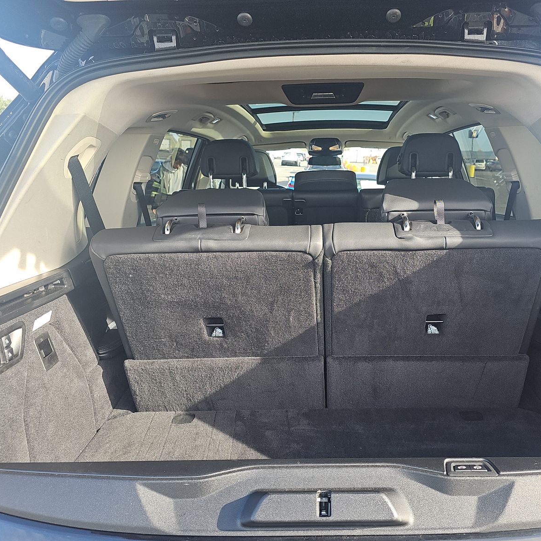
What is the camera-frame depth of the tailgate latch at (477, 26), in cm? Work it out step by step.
Edges: (477, 13), (477, 42)
Physical size parallel to the image plane ≈ 5.0 cm
Size in pixels = 42 - 13 = 29 px
Focal length ≈ 490 px
Distance = focal length × physical size / size in pixels = 490 × 5.0 / 29 = 84.5 cm
